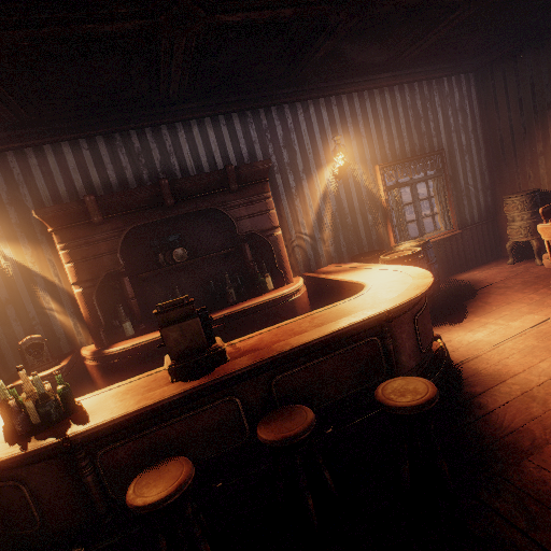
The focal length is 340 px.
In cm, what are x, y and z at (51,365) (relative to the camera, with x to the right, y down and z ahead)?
(-280, 113, 424)

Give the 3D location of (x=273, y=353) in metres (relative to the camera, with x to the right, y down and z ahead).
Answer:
(-0.01, 0.63, 2.73)

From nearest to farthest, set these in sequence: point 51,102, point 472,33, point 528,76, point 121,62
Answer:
point 121,62 → point 51,102 → point 472,33 → point 528,76

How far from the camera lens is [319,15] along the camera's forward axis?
12.3 feet

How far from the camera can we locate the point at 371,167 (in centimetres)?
630

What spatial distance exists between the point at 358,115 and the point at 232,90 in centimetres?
235

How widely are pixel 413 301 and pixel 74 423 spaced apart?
10.2ft

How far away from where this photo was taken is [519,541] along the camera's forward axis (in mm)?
1844

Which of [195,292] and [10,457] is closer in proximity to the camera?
[10,457]

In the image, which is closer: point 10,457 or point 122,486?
point 10,457

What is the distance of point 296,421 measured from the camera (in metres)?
2.25

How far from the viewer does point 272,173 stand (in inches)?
224

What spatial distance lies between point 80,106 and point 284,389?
4155 millimetres

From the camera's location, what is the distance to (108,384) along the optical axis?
4.41 metres

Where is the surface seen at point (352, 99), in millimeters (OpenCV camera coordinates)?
(1338, -3056, 6091)

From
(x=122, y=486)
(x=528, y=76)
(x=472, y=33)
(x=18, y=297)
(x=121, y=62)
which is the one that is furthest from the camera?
(x=528, y=76)

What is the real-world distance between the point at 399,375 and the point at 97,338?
3.81 metres

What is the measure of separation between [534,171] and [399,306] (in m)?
5.42

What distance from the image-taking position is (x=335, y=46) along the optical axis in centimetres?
459

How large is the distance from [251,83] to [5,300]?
4511 mm

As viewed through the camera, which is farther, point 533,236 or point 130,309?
point 533,236

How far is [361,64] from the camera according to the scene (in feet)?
17.8

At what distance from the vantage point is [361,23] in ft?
13.7
